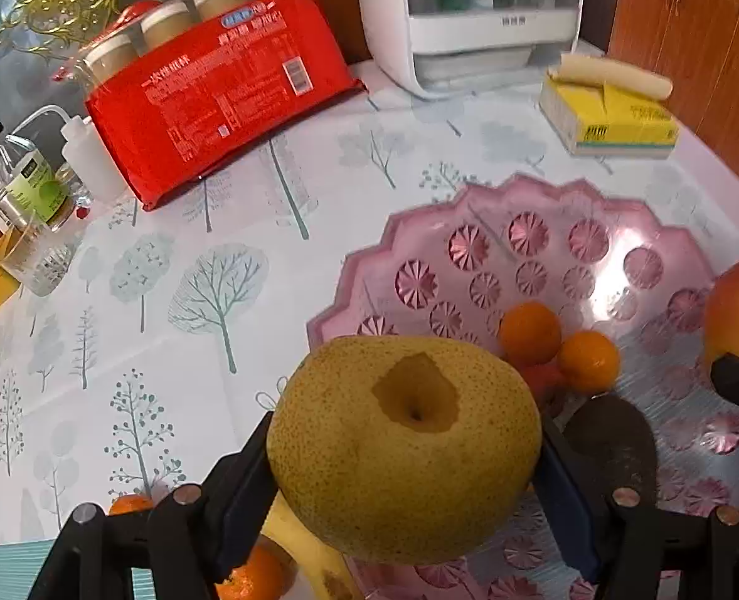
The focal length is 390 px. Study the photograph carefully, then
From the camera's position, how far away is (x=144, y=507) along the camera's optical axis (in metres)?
0.195

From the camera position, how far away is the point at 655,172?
310mm

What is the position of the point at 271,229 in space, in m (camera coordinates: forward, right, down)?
(0.334, -0.088, -0.063)

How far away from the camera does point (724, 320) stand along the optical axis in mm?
105

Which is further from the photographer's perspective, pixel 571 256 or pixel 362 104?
pixel 362 104

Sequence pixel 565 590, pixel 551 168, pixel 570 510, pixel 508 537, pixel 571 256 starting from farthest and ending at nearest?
1. pixel 551 168
2. pixel 571 256
3. pixel 508 537
4. pixel 565 590
5. pixel 570 510

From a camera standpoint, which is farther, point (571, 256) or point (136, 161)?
point (136, 161)

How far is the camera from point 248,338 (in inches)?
11.01

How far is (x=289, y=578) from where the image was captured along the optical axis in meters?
0.186

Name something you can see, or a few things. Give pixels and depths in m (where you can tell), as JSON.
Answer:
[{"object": "pink glass fruit bowl", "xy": [560, 221]}, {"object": "tree-print tablecloth", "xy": [154, 283], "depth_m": 0.328}, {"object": "white appliance", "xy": [473, 2], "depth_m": 0.306}, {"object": "banana", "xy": [328, 571], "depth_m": 0.164}, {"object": "dark avocado", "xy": [610, 447], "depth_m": 0.150}, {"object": "yellow-brown pear", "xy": [405, 447], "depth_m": 0.076}]

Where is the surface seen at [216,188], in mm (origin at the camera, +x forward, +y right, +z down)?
(384, -167, -121)

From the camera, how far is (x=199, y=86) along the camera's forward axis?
326 millimetres

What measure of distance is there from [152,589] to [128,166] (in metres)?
0.391

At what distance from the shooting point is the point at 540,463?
90mm

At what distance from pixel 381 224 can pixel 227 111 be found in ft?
0.705

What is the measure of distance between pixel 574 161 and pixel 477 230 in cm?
18.9

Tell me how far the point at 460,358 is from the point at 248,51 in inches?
15.65

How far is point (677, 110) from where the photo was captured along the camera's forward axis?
1.254 meters
